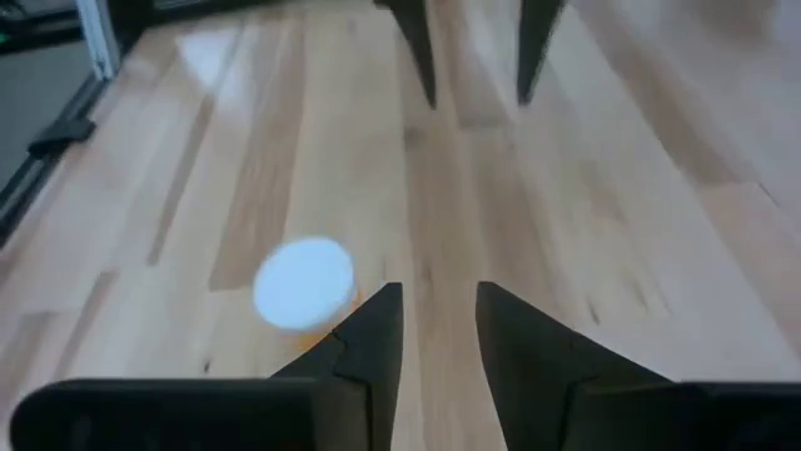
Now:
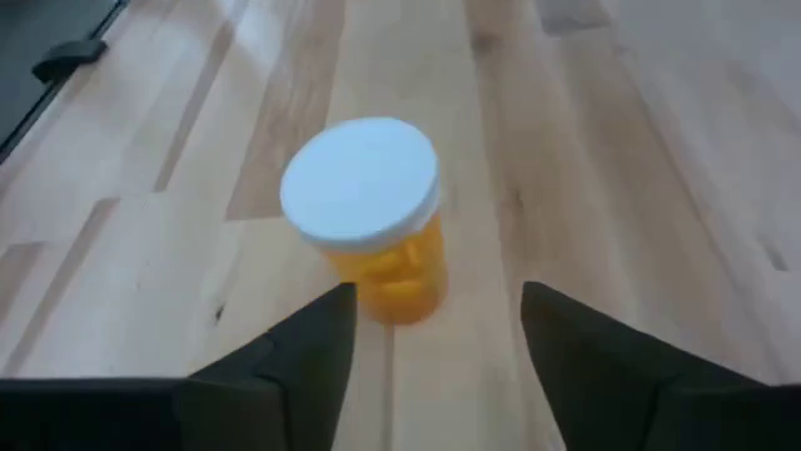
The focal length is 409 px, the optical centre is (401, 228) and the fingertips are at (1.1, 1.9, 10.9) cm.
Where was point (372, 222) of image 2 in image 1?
[309, 316]
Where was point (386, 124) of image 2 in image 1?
[321, 243]
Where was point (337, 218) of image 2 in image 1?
[288, 313]
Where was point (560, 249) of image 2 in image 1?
[456, 317]
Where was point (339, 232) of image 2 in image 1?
[290, 323]
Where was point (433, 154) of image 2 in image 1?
[348, 267]
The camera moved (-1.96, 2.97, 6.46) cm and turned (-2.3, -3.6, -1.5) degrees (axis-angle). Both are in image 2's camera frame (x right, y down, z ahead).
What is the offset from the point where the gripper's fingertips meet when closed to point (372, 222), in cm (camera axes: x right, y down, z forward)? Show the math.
Match in image 1: (309, 316)
Lens distortion: small
Corrected for the turn = (309, 316) rotated by (2.3, 3.6, 1.5) degrees = (334, 296)
Shift in y = 296 − 222 = 74 px
Pixels from centre = 296 − 228 = 68 px
Depth = (focal length × move down − pixels from centre × move ahead) ÷ shift = (409 × 2.97 − 68 × 6.46) ÷ 74 = (1214.73 − 439.28) ÷ 74 = 775.45 ÷ 74 = 10.5 cm
Right of the camera = (x − centre x) × depth ÷ focal length = (372 − 401) × 10.5 ÷ 409 = -0.7 cm
Down from the camera = (y − centre y) × depth ÷ focal length = (222 − 228) × 10.5 ÷ 409 = -0.2 cm
From the fingertips = (right, down, depth) − fingertips = (-0.7, -0.2, 10.5) − (1.1, 1.9, 10.9) = (-1.8, -2.1, -0.4) cm
Between the fingers? no
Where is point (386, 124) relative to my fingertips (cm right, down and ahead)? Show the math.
Match in image 1: (321, 243)
Lens distortion: small
Corrected for the turn = (321, 243) rotated by (2.3, 3.6, 1.5) degrees = (347, 225)
Shift in y = 225 − 124 = 101 px
Pixels from centre = 225 − 228 = -3 px
Depth = (focal length × move down − pixels from centre × move ahead) ÷ shift = (409 × 2.97 − (-3) × 6.46) ÷ 101 = (1214.73 − (-19.38)) ÷ 101 = 1234.11 ÷ 101 = 12.2 cm
Right of the camera = (x − centre x) × depth ÷ focal length = (386 − 401) × 12.2 ÷ 409 = -0.4 cm
Down from the camera = (y − centre y) × depth ÷ focal length = (124 − 228) × 12.2 ÷ 409 = -3.1 cm
From the fingertips = (right, down, depth) − fingertips = (-0.4, -3.1, 12.2) − (1.1, 1.9, 10.9) = (-1.5, -5.0, 1.3) cm
Between the fingers? no
